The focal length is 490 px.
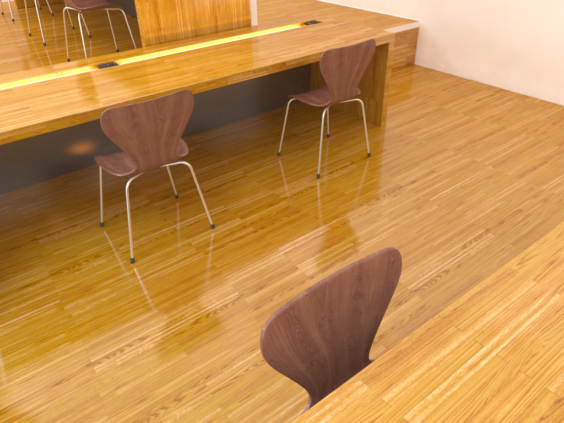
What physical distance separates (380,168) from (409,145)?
383 millimetres

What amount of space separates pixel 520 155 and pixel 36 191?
9.13 ft

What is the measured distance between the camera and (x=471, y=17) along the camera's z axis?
3.88 m

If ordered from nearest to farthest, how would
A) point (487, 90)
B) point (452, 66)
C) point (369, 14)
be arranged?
point (487, 90) → point (452, 66) → point (369, 14)

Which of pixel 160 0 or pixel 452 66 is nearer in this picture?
pixel 160 0

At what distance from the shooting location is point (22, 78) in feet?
7.83

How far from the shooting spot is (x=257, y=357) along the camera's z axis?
1.69 metres

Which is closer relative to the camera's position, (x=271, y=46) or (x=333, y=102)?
(x=333, y=102)

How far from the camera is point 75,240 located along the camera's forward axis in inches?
89.8

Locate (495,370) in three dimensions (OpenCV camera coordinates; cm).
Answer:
(39, 29, 90)

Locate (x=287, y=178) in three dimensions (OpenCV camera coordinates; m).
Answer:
(0.03, -0.19, 2.74)

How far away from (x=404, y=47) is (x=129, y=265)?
323 centimetres

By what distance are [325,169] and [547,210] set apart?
1.16 meters

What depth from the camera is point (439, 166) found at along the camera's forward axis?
2.82m

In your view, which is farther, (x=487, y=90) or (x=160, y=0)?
(x=487, y=90)

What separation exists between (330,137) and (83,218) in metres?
1.58

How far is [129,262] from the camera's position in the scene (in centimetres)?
214

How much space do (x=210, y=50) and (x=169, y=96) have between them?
0.96 metres

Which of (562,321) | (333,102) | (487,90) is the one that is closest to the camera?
(562,321)

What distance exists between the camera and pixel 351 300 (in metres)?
1.05

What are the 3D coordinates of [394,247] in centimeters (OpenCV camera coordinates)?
(51, 16, 219)

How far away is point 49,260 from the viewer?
7.09ft

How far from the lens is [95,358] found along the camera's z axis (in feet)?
5.58
